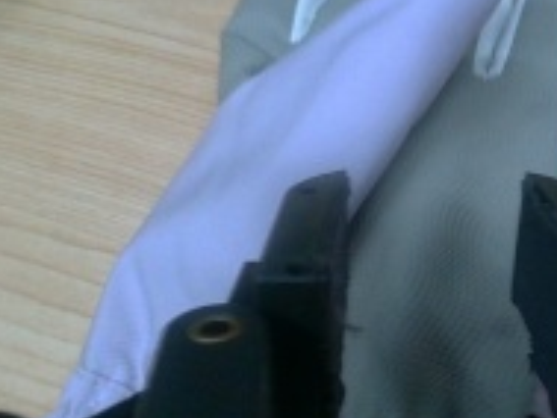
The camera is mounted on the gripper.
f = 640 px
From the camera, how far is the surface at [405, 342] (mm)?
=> 100mm
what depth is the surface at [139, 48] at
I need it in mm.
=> 239mm
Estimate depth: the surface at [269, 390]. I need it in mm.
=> 64mm
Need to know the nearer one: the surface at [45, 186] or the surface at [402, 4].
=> the surface at [402, 4]
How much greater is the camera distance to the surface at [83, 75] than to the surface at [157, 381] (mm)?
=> 174mm
